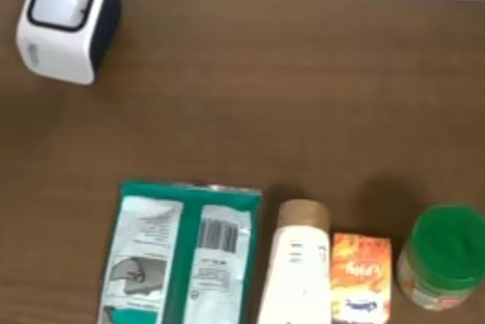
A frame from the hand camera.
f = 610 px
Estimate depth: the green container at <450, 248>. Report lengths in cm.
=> 47.2 cm.
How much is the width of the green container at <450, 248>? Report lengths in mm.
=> 62 mm.
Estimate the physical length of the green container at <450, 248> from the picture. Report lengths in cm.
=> 9.2 cm.
